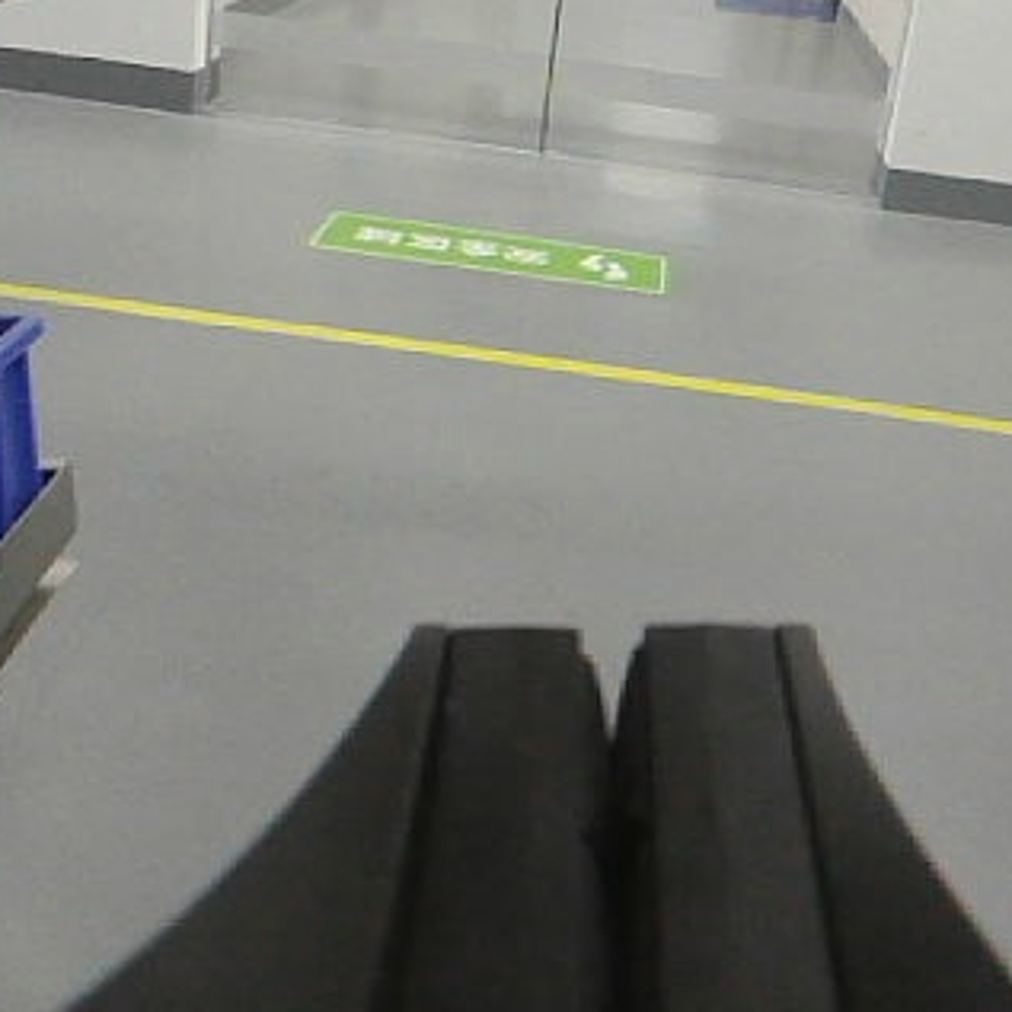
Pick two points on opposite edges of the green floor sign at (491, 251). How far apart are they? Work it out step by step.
Real size ≈ 76.8 cm
Opposite edges: (322, 228), (666, 275)
Size in the image = √((666 - 322)² + (275 - 228)²) = 347 px
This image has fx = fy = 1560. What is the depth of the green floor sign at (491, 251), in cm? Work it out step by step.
Depth = focal length · real size / size in the image = 1560 · 76.8 / 347 = 345.3 cm
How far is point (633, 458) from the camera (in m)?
2.482
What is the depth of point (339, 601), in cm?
195.8
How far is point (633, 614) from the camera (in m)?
2.016
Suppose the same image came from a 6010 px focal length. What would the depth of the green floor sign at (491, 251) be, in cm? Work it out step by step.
Depth = focal length · real size / size in the image = 6010 · 76.8 / 347 = 1330.2 cm
